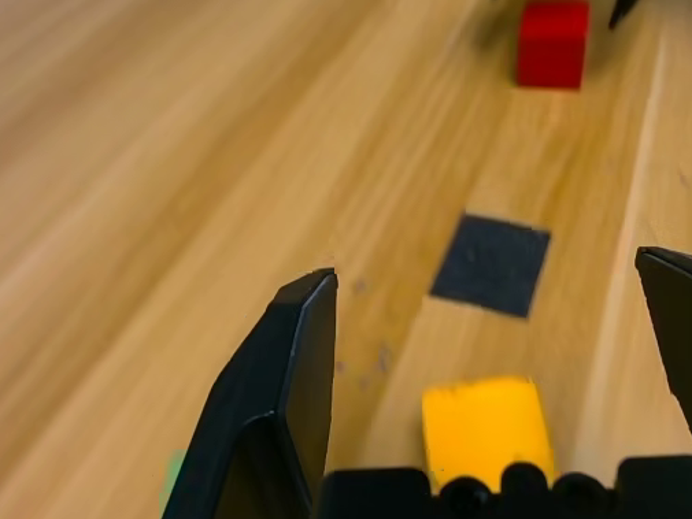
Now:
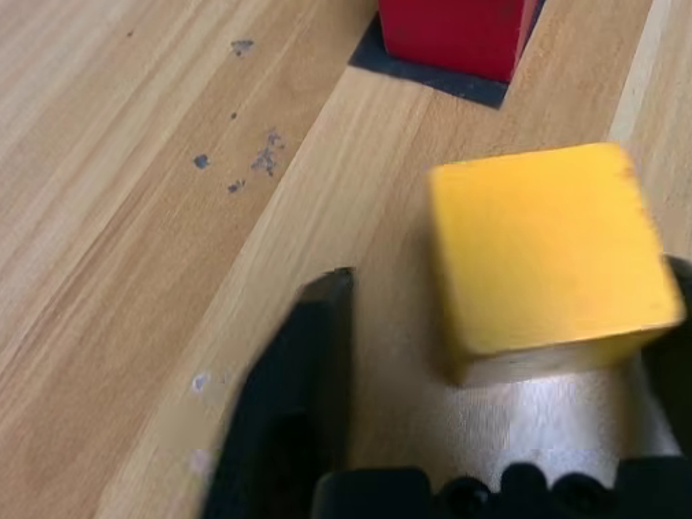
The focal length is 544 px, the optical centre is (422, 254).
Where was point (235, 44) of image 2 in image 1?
[353, 286]
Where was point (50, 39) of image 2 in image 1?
[234, 289]
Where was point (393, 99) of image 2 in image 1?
[458, 318]
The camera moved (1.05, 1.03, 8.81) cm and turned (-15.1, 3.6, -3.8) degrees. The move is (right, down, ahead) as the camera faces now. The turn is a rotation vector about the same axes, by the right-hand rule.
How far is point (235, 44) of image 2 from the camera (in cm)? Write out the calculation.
Match in image 1: (353, 286)
Lens distortion: small
Corrected for the turn = (353, 286) rotated by (15.1, -3.6, 3.8) degrees = (319, 135)
Shift in y = 135 - 44 = 91 px
Pixels from centre = 135 - 254 = -119 px
Depth = (focal length * move down - pixels from centre * move ahead) / shift = (544 * 1.03 - (-119) * 8.81) / 91 = (560.32 - (-1048.39)) / 91 = 1608.71 / 91 = 17.7 cm
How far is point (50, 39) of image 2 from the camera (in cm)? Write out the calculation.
Match in image 1: (234, 289)
Lens distortion: small
Corrected for the turn = (234, 289) rotated by (15.1, -3.6, 3.8) degrees = (193, 129)
Shift in x = 193 - 50 = 143 px
Pixels from centre = 193 - 422 = -229 px
Depth = (focal length * move right - pixels from centre * move ahead) / shift = (544 * 1.05 - (-229) * 8.81) / 143 = (571.2 - (-2017.49)) / 143 = 2588.69 / 143 = 18.1 cm
